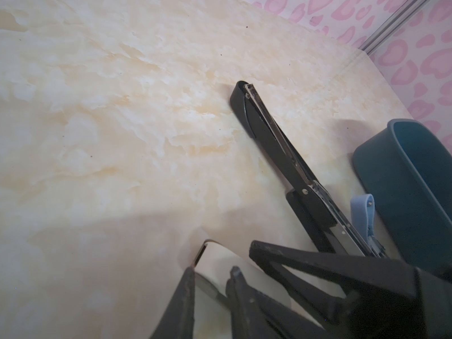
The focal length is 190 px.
Prompt: To get my fingers lined up with the black stapler located at [276, 140], which way and how far do I move sideways? Use inches. Reply in plain English.
Response: From here, 3.0 inches right.

Prompt: In the wrist cam view, is the black stapler located at [276, 140] up or down from where the gripper points, and by how much? Use inches. Reply in plain English.
Response: Moving 0.7 inches up aligns it.

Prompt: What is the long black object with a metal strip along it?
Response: A stapler, it seems.

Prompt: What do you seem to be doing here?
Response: I seem to be grasping a small whitish block-like object on the table.

Prompt: Where is the teal tray located at [405, 176] left-right relative to the gripper fingers, and how far? Use inches. Reply in plain English.
Response: 9.6 inches right to line up with the teal tray located at [405, 176].

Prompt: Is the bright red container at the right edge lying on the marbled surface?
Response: The container at the right edge is teal-blue, not bright red.

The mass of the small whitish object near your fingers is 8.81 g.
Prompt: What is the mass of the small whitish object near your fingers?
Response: 8.81 g

